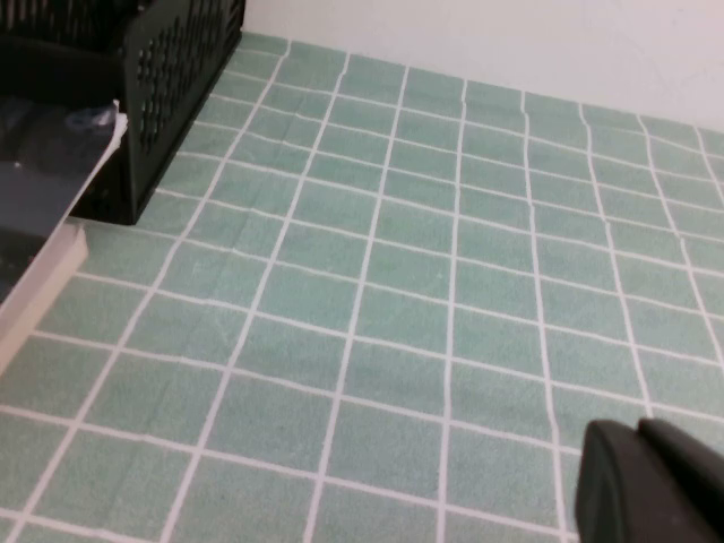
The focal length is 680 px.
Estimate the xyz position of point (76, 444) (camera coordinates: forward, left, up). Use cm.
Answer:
(30.4, 12.2, -7.3)

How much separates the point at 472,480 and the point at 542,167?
0.991ft

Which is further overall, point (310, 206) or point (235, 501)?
point (310, 206)

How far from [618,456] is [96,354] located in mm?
292

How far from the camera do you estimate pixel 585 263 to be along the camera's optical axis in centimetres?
46.7

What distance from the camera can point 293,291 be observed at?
1.299ft

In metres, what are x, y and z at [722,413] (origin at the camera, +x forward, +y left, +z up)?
(0.386, -0.207, -0.075)

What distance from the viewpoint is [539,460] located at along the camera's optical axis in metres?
0.340

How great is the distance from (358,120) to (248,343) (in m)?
0.253

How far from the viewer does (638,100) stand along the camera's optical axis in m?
0.649

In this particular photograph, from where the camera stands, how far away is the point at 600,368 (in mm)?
395

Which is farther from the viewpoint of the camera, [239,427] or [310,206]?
[310,206]

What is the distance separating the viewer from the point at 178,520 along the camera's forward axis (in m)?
0.287

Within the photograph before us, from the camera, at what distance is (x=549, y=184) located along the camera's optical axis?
53.0 centimetres

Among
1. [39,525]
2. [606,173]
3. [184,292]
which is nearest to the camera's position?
[39,525]

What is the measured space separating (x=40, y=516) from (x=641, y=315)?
0.355m

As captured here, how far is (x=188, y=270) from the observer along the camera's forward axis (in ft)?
1.286

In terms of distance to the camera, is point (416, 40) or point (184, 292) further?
point (416, 40)

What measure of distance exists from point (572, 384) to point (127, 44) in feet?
0.948

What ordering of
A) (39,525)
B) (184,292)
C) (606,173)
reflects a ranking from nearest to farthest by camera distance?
(39,525) < (184,292) < (606,173)

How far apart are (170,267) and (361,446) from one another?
0.499 feet

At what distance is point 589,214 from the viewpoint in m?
0.511

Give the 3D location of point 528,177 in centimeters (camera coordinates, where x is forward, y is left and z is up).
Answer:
(53.3, -13.7, 8.0)
